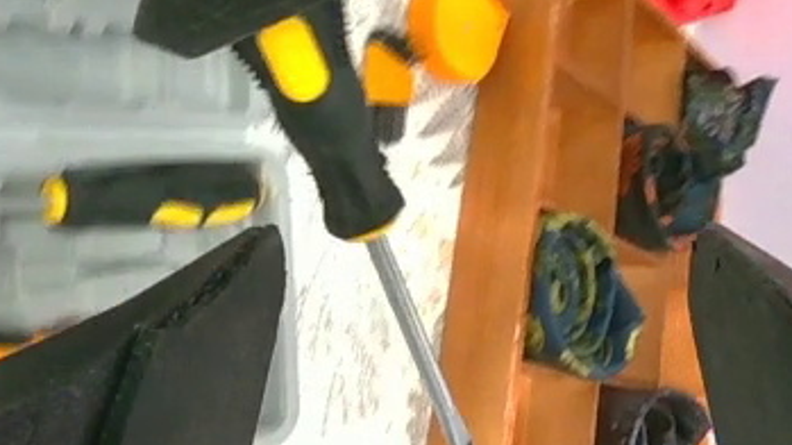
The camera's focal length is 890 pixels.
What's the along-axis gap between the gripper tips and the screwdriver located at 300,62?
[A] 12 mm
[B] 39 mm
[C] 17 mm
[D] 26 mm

[B]

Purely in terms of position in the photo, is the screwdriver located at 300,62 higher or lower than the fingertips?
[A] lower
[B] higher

[B]

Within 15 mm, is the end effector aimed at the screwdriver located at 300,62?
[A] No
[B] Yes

[A]

